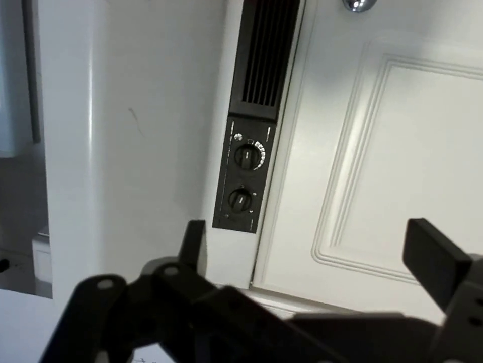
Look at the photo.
Determine whether the round dark knob at 247,154 is wider than 6 centimetres. Answer yes or no.
Answer: no
Camera distance of the slatted vent at 267,18 in centimeters? Roughly is fine. Just the number.
Answer: 33
